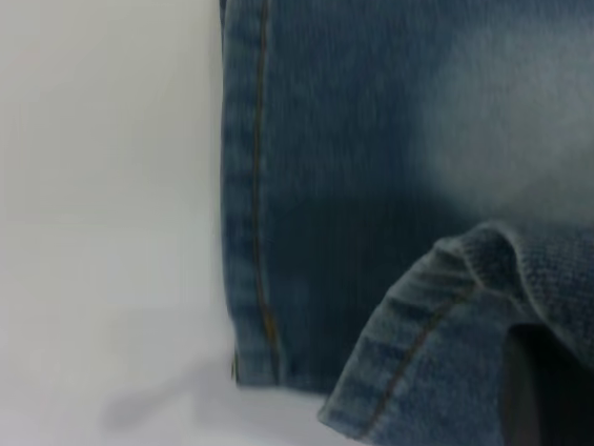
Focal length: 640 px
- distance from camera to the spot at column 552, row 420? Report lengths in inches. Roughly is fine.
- 4in
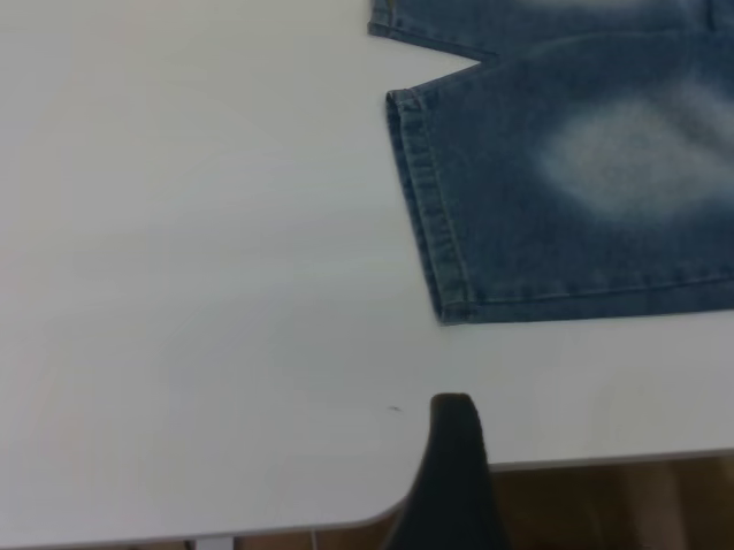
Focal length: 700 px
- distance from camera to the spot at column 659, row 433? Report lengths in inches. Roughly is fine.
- 15in
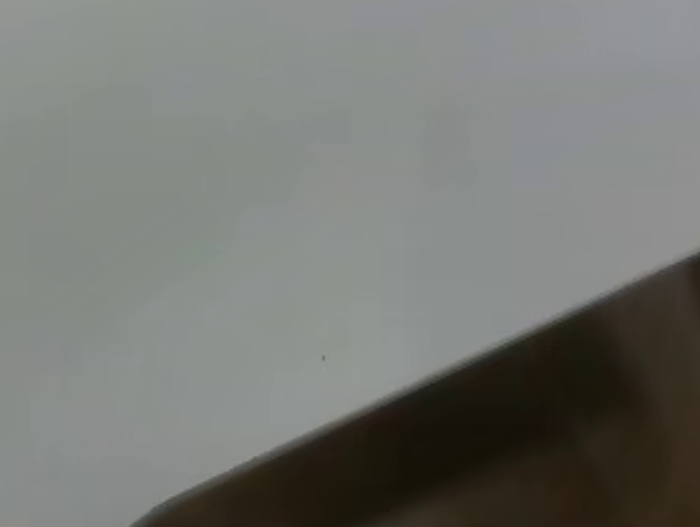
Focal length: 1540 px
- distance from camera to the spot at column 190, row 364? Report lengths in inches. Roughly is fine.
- 14in
